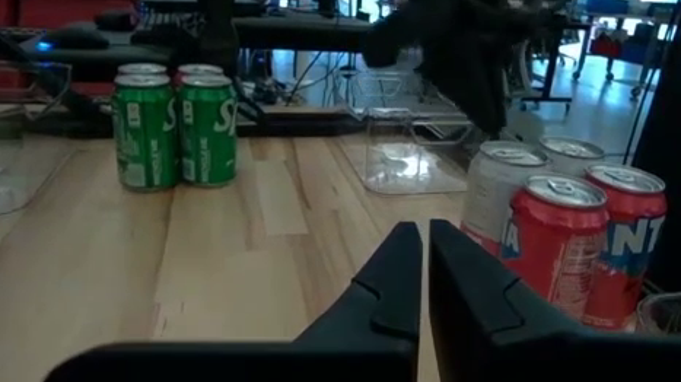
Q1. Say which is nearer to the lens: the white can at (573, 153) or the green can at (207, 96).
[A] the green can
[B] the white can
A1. [B]

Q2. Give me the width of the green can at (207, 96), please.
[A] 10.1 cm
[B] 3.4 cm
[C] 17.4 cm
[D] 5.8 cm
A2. [D]

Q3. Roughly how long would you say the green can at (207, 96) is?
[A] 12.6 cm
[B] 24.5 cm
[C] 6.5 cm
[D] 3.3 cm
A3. [A]

